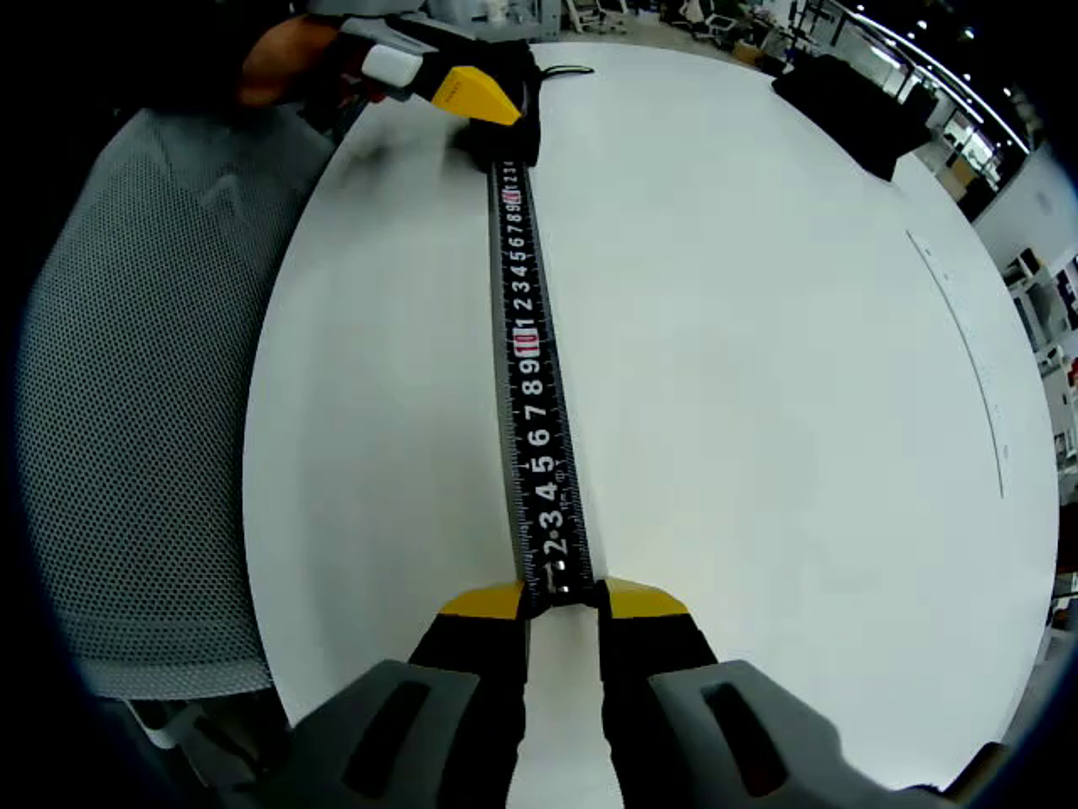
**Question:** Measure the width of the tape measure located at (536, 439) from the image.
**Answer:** 2.4 cm

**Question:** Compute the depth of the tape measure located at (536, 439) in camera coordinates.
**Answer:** 12.8 cm

